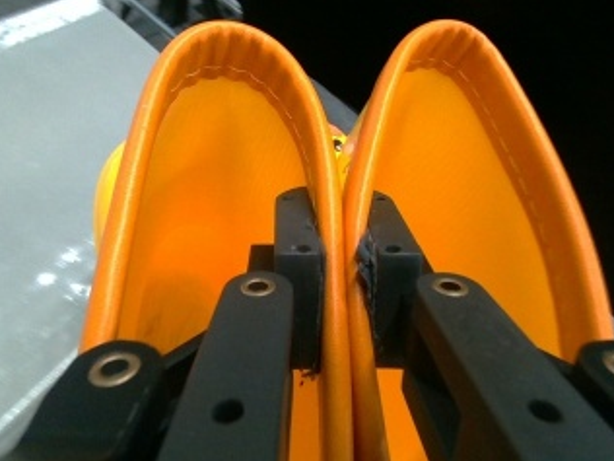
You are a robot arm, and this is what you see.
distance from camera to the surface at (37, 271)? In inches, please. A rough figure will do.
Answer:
Around 12 in.
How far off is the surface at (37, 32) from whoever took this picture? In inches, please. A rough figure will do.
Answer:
Around 15 in.
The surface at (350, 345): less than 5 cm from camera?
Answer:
No.
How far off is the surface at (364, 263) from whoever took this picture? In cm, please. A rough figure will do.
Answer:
Around 9 cm.
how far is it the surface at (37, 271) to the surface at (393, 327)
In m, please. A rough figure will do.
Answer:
Around 0.30 m.
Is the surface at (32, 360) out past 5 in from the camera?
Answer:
Yes.
